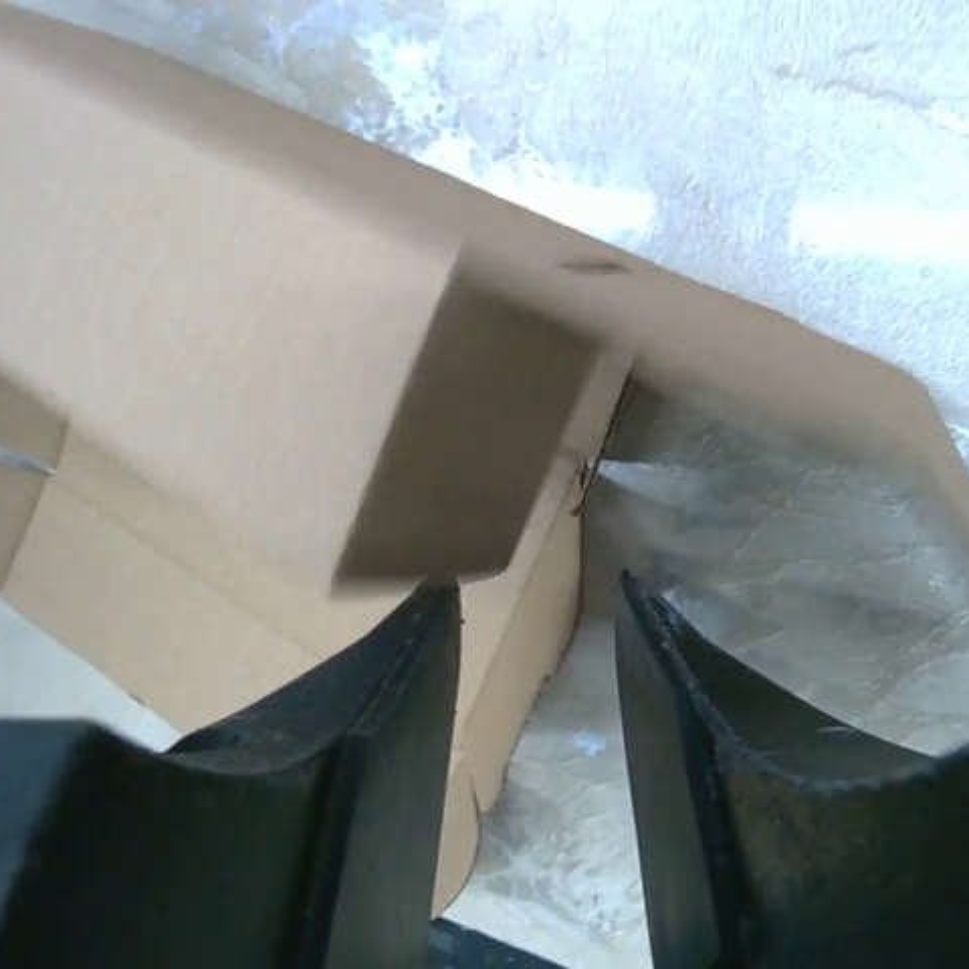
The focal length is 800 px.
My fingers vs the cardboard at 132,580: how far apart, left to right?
13.7 cm left
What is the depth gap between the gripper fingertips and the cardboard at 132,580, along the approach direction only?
6.7 cm
